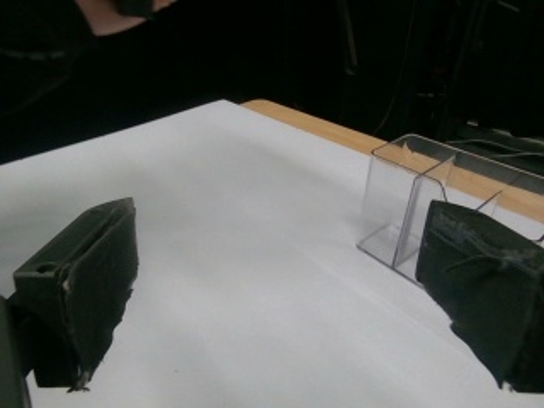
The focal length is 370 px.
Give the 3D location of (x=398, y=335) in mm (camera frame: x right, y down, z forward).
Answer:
(94, 99, 284)

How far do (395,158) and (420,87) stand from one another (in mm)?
1471

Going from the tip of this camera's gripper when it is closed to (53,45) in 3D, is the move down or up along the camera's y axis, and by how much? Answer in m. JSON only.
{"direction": "up", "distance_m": 0.115}

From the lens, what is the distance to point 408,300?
31.3cm

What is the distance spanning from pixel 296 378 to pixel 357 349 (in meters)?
0.052

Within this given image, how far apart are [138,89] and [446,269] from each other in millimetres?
1320

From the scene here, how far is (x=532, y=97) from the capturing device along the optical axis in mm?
1868

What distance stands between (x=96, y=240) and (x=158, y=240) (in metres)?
0.307

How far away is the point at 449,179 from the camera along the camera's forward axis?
12.77 inches

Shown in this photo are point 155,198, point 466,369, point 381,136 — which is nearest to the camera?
point 466,369

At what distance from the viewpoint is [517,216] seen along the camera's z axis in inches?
11.43

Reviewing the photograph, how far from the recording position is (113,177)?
0.474m

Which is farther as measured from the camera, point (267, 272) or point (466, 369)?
point (267, 272)

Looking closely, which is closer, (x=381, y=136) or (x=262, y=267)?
(x=262, y=267)

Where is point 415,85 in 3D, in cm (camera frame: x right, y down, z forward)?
(58.4, -48.4, 156.4)

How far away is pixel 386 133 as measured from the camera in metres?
1.670

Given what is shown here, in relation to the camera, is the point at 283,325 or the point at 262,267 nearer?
the point at 283,325

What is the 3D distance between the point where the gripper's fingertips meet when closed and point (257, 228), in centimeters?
27.6

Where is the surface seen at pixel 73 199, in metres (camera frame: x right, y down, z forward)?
(-0.242, -0.005, 0.430)

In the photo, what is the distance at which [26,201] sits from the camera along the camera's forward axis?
1.395ft

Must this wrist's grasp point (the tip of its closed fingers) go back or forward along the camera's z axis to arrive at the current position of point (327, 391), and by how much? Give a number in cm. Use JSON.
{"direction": "forward", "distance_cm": 13.4}

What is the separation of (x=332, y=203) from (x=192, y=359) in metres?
0.237

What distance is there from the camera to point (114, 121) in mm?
1234

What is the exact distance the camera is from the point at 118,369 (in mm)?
254

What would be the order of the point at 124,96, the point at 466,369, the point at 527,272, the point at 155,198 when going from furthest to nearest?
the point at 124,96 → the point at 155,198 → the point at 466,369 → the point at 527,272

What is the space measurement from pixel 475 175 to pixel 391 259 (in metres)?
0.096

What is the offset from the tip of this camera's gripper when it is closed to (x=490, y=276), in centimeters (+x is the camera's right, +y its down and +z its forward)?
(4.4, 0.6, -3.6)
